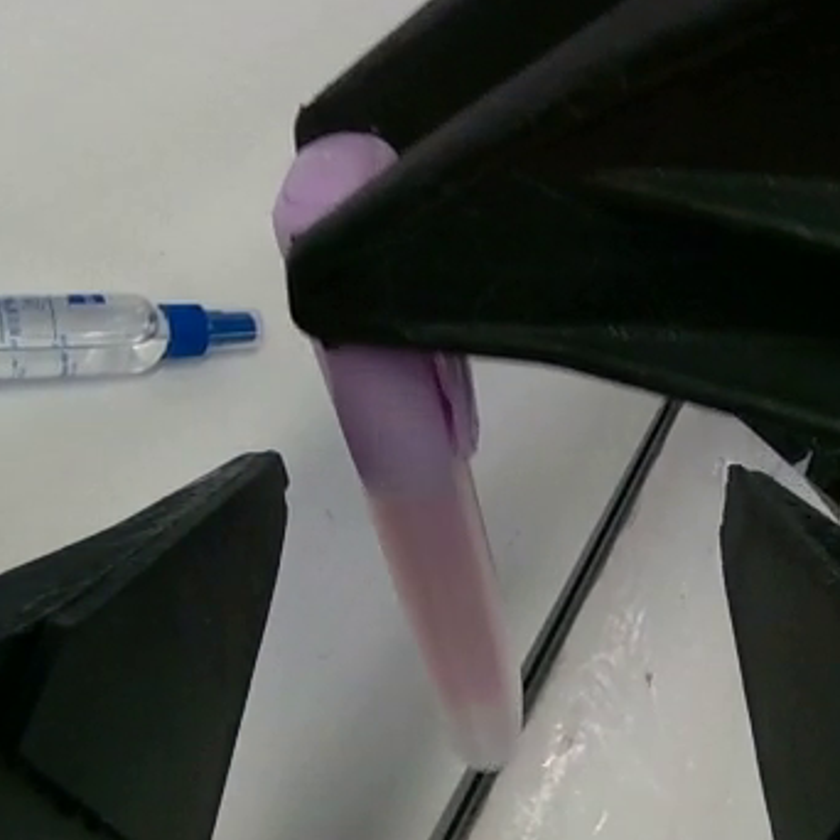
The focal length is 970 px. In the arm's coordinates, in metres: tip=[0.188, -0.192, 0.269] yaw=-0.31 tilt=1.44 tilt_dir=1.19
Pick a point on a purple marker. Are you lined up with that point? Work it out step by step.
Purple marker: at (401, 404)
Where the gripper would land if lowered vertically: (496, 484)
Error right in the image ≈ -0.026 m
Error up in the image ≈ -0.005 m (as if seen from straight overhead; perspective puts the point's pixel above the landing spot)
Image right, in the arm's axes = (cos(yaw), sin(yaw)) = (cos(-0.31), sin(-0.31)) = (0.952, -0.305)
Image up, in the arm's axes = (-sin(yaw), cos(yaw)) = (0.305, 0.952)
Move = error right · image right + error up · image up = -0.026 · (0.952, -0.305) + (-0.005) · (0.305, 0.952) = (-0.026, 0.003) m
Target = tip + move = (0.188, -0.192) + (-0.026, 0.003) = (0.162, -0.189) m
Length of the move = √((-0.026)² + 0.003²) = 0.026 m
Lined up (within 0.02 m)? 0.026 ≥ 0.02, so no
